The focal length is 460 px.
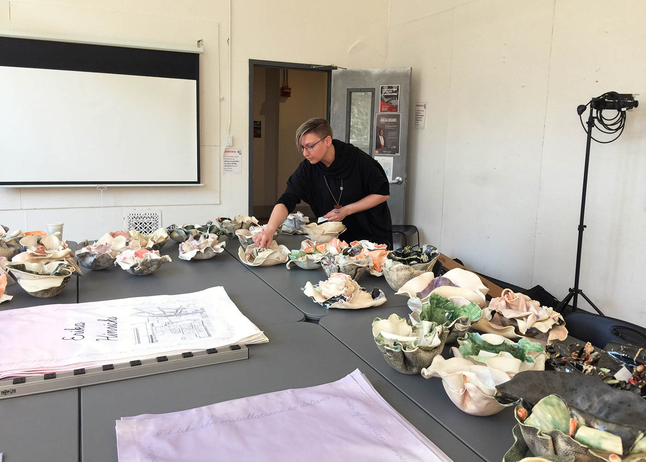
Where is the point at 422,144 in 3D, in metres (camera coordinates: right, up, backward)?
(1.06, 0.91, -4.88)

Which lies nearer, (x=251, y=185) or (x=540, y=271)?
(x=540, y=271)

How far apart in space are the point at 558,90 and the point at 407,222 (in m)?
2.15

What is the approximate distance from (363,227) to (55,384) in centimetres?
211

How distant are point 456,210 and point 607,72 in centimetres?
175

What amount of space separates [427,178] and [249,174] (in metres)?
1.88

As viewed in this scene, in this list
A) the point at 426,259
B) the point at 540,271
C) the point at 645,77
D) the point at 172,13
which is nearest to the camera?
the point at 426,259

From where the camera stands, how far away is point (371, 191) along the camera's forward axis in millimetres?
2906

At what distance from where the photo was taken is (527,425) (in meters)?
0.65

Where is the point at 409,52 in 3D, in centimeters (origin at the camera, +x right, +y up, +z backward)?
(93, 192, -498)

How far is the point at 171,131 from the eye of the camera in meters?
4.46

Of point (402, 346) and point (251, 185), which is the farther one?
point (251, 185)

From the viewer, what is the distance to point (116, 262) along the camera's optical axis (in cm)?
186

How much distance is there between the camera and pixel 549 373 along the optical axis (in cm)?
79

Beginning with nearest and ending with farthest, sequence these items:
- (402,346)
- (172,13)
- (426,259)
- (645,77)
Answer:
(402,346)
(426,259)
(645,77)
(172,13)

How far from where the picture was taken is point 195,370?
1035 millimetres

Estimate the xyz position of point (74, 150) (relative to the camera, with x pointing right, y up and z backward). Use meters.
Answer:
(-2.25, 0.73, -4.18)

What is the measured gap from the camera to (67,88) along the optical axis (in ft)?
13.3

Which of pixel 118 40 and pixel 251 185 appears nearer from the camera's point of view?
pixel 118 40

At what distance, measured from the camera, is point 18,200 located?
4.11 m

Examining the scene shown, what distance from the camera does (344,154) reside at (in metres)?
2.87

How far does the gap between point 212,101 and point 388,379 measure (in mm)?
4145

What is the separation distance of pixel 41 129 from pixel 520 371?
440 cm
